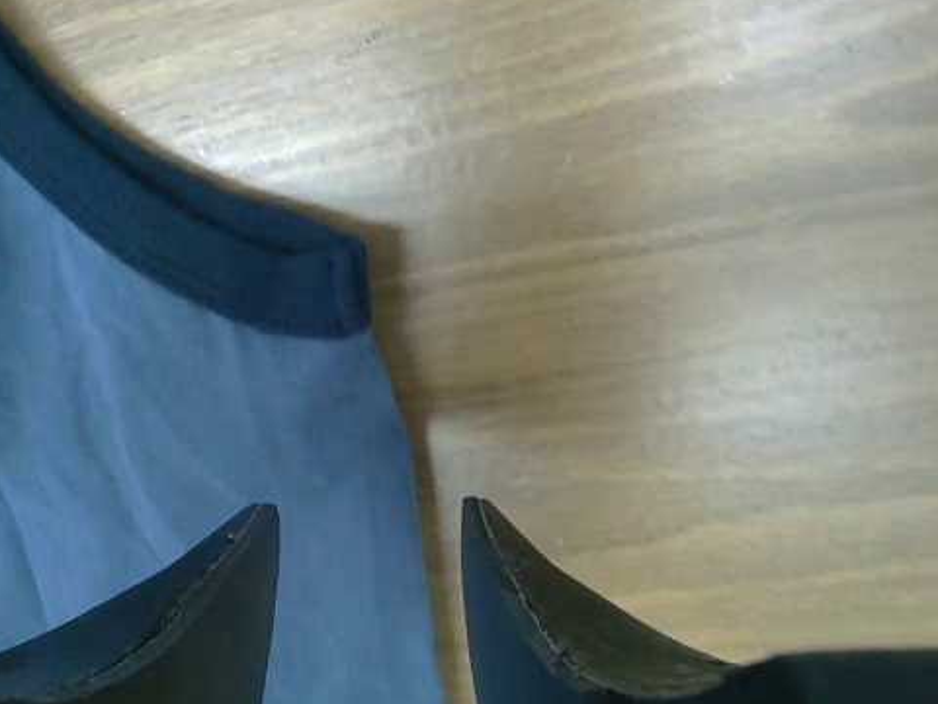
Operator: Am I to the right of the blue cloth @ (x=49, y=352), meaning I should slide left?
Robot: yep
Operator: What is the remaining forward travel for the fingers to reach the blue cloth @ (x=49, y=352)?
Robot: about 5.3 cm
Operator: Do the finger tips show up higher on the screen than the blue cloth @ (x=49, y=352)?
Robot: nope
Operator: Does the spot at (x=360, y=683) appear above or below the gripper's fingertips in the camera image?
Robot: below
